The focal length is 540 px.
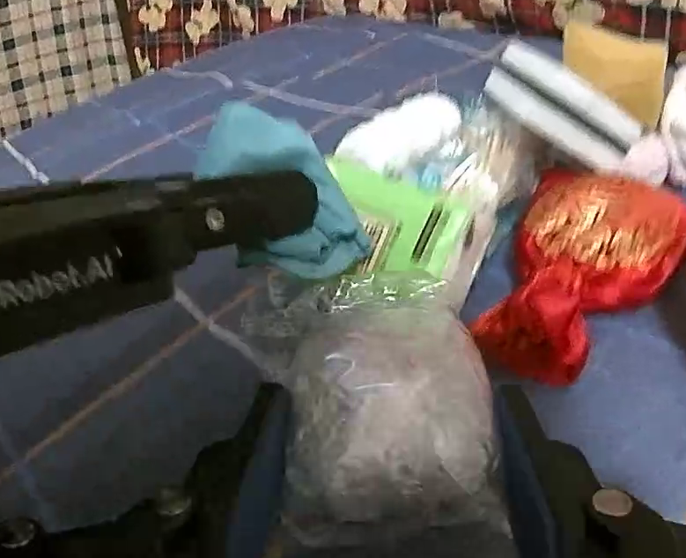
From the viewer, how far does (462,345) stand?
13.0cm

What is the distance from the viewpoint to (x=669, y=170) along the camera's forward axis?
0.835 feet

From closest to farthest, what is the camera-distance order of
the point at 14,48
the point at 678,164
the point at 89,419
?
1. the point at 89,419
2. the point at 678,164
3. the point at 14,48

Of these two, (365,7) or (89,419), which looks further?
(365,7)

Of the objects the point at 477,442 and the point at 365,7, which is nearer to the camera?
the point at 477,442

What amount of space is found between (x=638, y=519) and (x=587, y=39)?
275mm

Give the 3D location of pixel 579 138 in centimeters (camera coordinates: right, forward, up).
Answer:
(10.2, 21.5, 6.1)

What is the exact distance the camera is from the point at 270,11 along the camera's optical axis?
0.75 metres

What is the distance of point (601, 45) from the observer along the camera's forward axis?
0.847 ft

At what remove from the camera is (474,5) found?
0.53 metres

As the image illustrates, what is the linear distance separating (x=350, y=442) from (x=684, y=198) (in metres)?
0.25

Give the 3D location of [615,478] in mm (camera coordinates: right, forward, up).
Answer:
(81, 140, -61)

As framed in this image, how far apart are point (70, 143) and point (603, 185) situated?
1.408 feet

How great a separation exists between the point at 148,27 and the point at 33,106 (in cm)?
26.2

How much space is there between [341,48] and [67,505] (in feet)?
1.61

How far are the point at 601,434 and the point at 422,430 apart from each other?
8.2cm

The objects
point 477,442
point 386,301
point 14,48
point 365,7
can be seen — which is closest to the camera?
point 477,442

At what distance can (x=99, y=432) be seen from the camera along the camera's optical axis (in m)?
0.17

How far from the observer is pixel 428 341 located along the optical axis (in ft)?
0.42

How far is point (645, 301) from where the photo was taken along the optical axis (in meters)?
0.19

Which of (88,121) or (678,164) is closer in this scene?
(678,164)

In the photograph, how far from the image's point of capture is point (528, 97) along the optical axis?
22.1cm

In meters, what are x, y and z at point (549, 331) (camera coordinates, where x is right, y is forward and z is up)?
(0.064, 0.161, -0.017)
